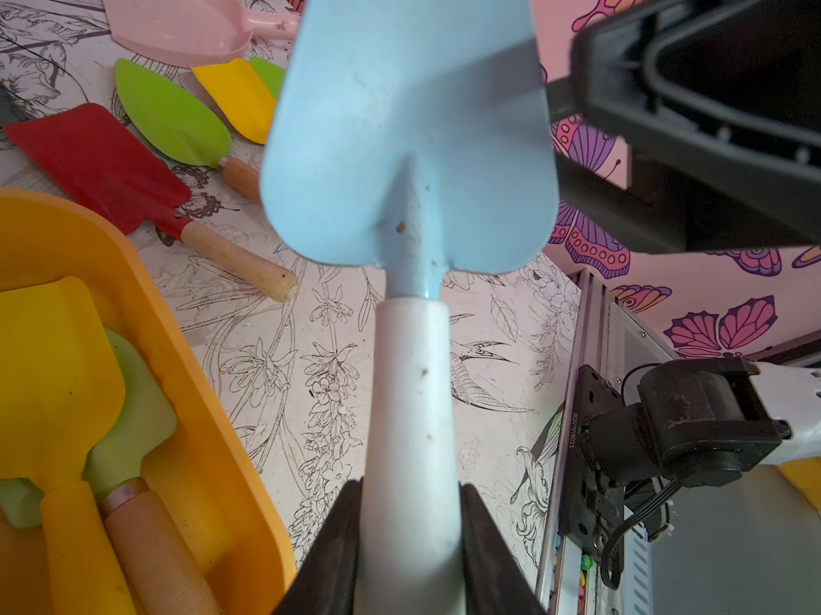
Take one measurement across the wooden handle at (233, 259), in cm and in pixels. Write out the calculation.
Actual span ≈ 9.0 cm
Endpoints: (181, 232), (295, 292)
Span in pixels = √((295 − 181)² + (292 − 232)²) = 129 px
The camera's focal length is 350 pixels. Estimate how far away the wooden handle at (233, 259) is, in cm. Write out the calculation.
Distance = focal length × actual span ÷ span in pixels = 350 × 9.0 ÷ 129 = 24.4 cm
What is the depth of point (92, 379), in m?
0.179
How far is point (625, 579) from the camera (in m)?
0.320
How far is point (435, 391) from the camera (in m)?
0.072
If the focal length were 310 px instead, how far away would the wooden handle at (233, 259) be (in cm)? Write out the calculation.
Distance = focal length × actual span ÷ span in pixels = 310 × 9.0 ÷ 129 = 21.6 cm
